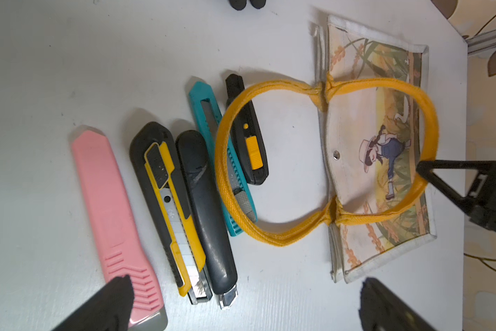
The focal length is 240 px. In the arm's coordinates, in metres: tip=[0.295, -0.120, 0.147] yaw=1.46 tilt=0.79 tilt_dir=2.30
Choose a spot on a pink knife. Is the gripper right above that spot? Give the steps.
Pink knife: pixel (113, 215)
Where the gripper would land: (166, 234)
Gap right in the picture: about -0.038 m
Gap up in the picture: about 0.016 m
Picture right, in the arm's axes = (cos(yaw), sin(yaw)) = (cos(1.46), sin(1.46)) = (0.111, 0.994)
Picture up, in the arm's axes = (-sin(yaw), cos(yaw)) = (-0.994, 0.111)
Move = gap right * picture right + gap up * picture up = -0.038 * (0.111, 0.994) + 0.016 * (-0.994, 0.111) = (-0.020, -0.036) m
Goal = tip + move = (0.295, -0.120) + (-0.020, -0.036) = (0.275, -0.156) m
Distance to move = sqrt((-0.020)^2 + (-0.036)^2) = 0.041 m
Lined up (within 0.02 m)? 0.041 >= 0.02, so no
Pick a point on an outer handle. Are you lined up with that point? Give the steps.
Outer handle: pixel (219, 150)
Where the gripper would land: (166, 234)
Gap right in the picture: about 0.044 m
Gap up in the picture: about 0.065 m
Picture right, in the arm's axes = (cos(yaw), sin(yaw)) = (cos(1.46), sin(1.46)) = (0.111, 0.994)
Picture up, in the arm's axes = (-sin(yaw), cos(yaw)) = (-0.994, 0.111)
Move = gap right * picture right + gap up * picture up = 0.044 * (0.111, 0.994) + 0.065 * (-0.994, 0.111) = (-0.060, 0.051) m
Goal = tip + move = (0.295, -0.120) + (-0.060, 0.051) = (0.235, -0.069) m
Distance to move = sqrt((-0.060)^2 + 0.051^2) = 0.079 m
Lined up (within 0.02 m)? 0.079 >= 0.02, so no
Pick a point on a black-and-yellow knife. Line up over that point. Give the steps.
Black-and-yellow knife: pixel (164, 201)
Where the gripper would land: (166, 234)
Gap right in the picture: about -0.002 m
Gap up in the picture: about 0.024 m
Picture right, in the arm's axes = (cos(yaw), sin(yaw)) = (cos(1.46), sin(1.46)) = (0.111, 0.994)
Picture up, in the arm's axes = (-sin(yaw), cos(yaw)) = (-0.994, 0.111)
Move = gap right * picture right + gap up * picture up = -0.002 * (0.111, 0.994) + 0.024 * (-0.994, 0.111) = (-0.024, 0.001) m
Goal = tip + move = (0.295, -0.120) + (-0.024, 0.001) = (0.271, -0.119) m
Distance to move = sqrt((-0.024)^2 + 0.001^2) = 0.024 m
Lined up before moving (within 0.02 m)? 0.024 >= 0.02, so no
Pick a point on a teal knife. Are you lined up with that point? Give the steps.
Teal knife: pixel (207, 117)
Where the gripper would land: (166, 234)
Gap right in the picture: about 0.037 m
Gap up in the picture: about 0.096 m
Picture right, in the arm's axes = (cos(yaw), sin(yaw)) = (cos(1.46), sin(1.46)) = (0.111, 0.994)
Picture up, in the arm's axes = (-sin(yaw), cos(yaw)) = (-0.994, 0.111)
Move = gap right * picture right + gap up * picture up = 0.037 * (0.111, 0.994) + 0.096 * (-0.994, 0.111) = (-0.091, 0.047) m
Goal = tip + move = (0.295, -0.120) + (-0.091, 0.047) = (0.204, -0.073) m
Distance to move = sqrt((-0.091)^2 + 0.047^2) = 0.102 m
Lined up (within 0.02 m)? 0.102 >= 0.02, so no
